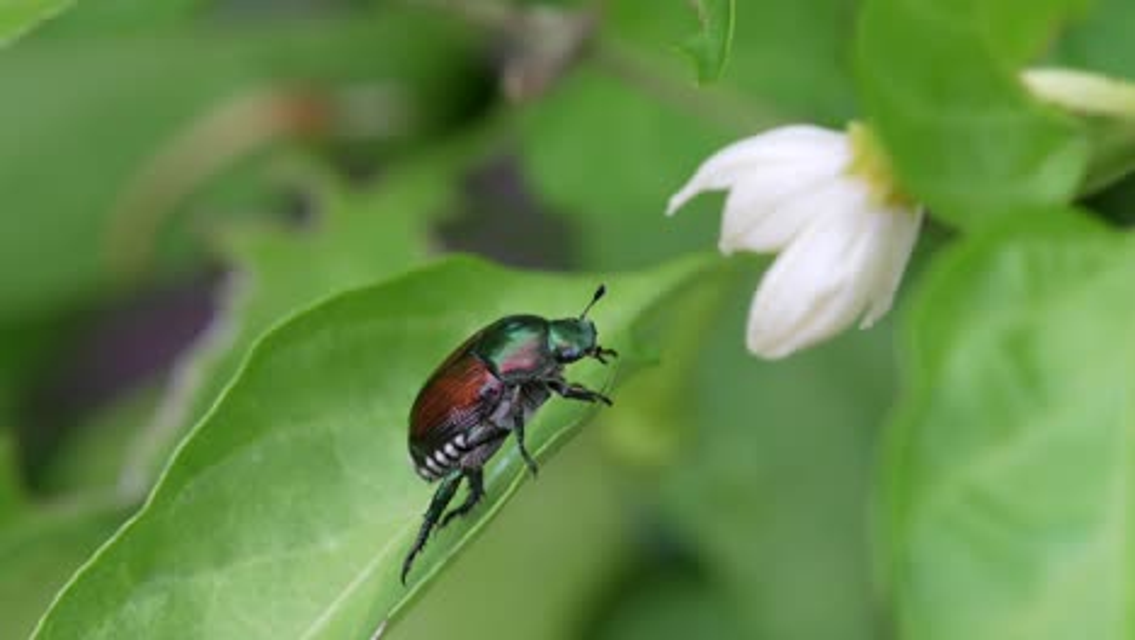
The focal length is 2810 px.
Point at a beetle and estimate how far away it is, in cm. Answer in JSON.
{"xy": [493, 403], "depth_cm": 15.0}
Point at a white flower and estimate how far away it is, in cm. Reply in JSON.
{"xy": [811, 231], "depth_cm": 14.0}
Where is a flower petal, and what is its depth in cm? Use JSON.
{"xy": [755, 156], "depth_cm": 13.9}
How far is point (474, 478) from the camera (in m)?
0.146
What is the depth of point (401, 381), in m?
0.143
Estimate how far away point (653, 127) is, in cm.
20.3
